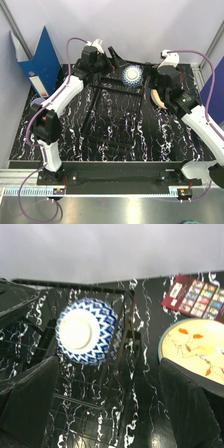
The cream orange-patterned plate at (202, 352) is positioned to the gripper's right.
